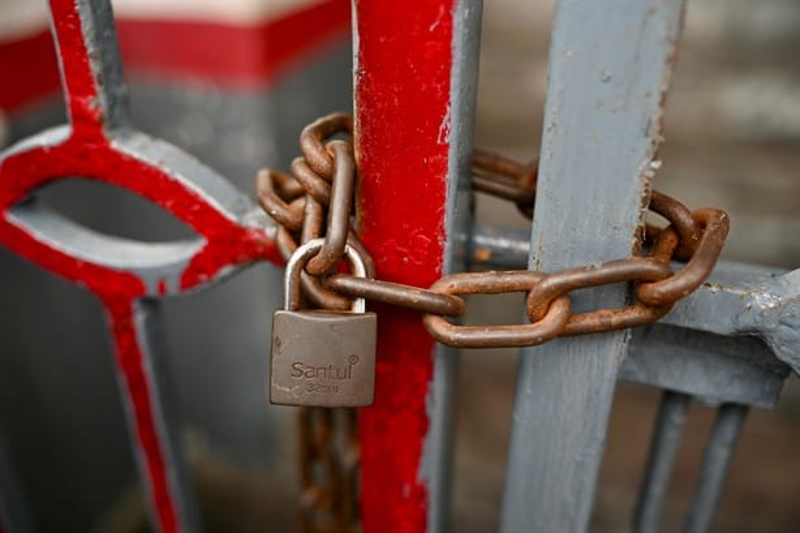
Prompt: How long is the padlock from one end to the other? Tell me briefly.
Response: Lengthwise, the padlock comes in at around 5.2 cm.

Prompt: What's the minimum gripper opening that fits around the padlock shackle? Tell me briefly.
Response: Measured across, the padlock shackle comes to 2.5 cm.

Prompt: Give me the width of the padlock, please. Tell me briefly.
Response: The padlock has a width of 3.2 cm.

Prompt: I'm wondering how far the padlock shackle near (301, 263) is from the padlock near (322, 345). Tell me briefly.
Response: The distance of the padlock near (322, 345) from the padlock shackle near (301, 263) is about 2.7 cm.

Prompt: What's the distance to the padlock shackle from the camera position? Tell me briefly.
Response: Seen from the camera, the padlock shackle lies at a depth of 28.7 cm.

